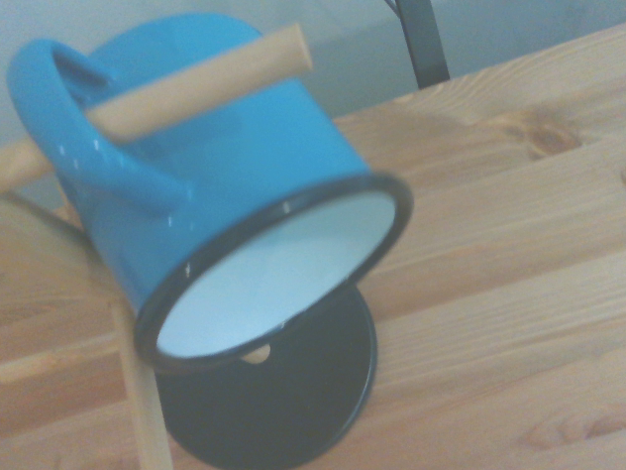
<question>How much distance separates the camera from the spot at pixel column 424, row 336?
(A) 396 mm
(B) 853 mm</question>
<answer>A</answer>
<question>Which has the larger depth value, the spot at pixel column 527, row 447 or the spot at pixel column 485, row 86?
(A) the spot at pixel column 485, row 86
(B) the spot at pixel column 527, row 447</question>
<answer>A</answer>
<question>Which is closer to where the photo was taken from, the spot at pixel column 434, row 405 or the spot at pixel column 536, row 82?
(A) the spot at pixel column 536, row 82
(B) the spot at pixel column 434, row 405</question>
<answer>B</answer>
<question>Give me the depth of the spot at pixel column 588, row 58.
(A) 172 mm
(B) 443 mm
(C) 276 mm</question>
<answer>B</answer>
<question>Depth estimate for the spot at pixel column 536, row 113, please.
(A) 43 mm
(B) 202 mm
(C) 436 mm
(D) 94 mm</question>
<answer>C</answer>
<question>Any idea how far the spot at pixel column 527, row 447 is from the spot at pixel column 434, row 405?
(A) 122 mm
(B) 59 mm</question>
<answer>B</answer>
